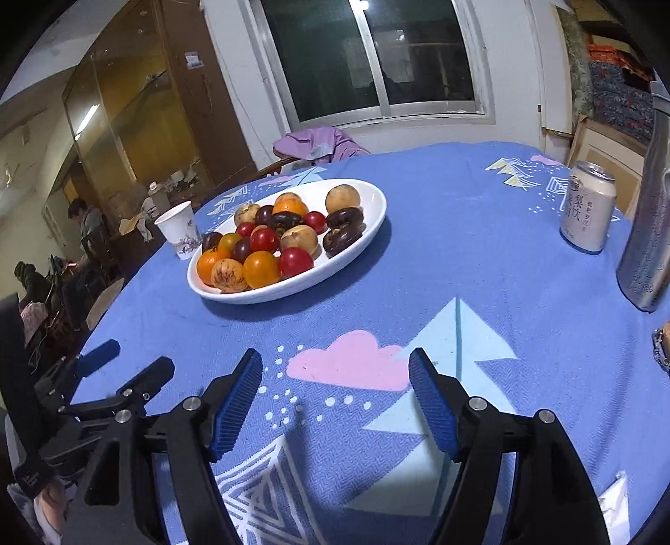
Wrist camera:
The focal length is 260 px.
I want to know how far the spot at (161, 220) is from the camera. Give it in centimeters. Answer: 36 centimeters
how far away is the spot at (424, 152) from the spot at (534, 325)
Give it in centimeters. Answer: 45 centimeters
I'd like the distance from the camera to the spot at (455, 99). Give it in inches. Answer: 40 inches
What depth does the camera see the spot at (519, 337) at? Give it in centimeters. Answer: 15 centimeters
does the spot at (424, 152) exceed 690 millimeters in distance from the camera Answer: No
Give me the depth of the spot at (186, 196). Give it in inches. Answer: 45 inches
